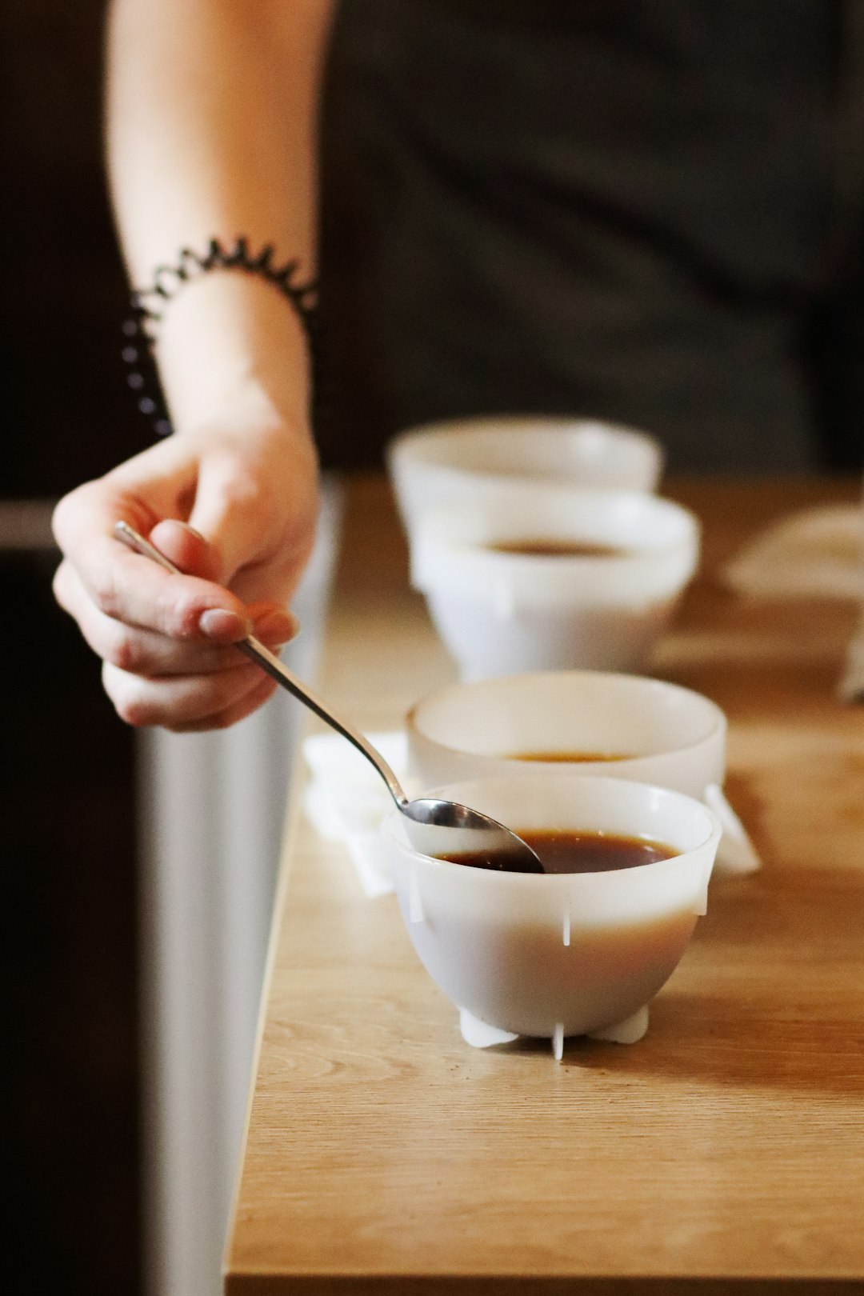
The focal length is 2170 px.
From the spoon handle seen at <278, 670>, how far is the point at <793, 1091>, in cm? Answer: around 20.5 centimeters
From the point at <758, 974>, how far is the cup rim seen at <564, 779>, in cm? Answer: around 8.3 centimeters
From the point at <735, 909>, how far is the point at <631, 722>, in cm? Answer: around 8.1 centimeters
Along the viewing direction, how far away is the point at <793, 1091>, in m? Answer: around 0.597 meters
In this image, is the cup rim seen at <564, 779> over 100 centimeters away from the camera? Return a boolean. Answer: false
